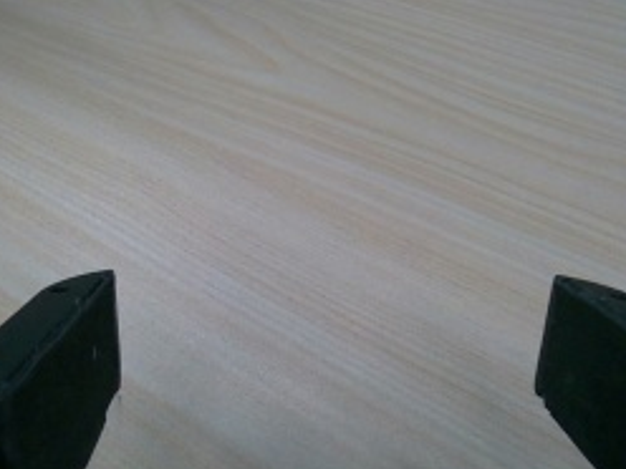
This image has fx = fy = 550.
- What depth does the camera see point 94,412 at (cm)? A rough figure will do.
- roughly 8 centimeters
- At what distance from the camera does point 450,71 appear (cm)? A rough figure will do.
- roughly 23 centimeters
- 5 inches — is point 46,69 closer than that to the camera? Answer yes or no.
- no
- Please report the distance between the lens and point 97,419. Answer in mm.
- roughly 84 millimeters
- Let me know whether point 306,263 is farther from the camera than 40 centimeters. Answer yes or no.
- no
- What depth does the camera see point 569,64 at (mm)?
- roughly 239 millimeters
